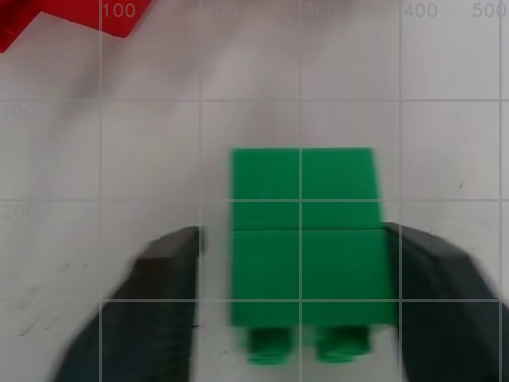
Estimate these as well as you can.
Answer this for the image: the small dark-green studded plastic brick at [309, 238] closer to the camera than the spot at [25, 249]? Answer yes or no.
Yes.
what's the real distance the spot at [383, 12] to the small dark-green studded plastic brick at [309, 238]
10.0 cm.
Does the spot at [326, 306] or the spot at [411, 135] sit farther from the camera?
The spot at [411, 135].
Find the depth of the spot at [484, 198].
13.0 cm.
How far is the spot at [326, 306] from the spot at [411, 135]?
7.0 cm.
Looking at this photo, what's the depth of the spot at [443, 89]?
14.7 cm.
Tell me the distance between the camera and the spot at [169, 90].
14.5 cm.
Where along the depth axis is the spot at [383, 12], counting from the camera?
16.0 cm.
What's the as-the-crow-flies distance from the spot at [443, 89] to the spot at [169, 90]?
8.5 cm.
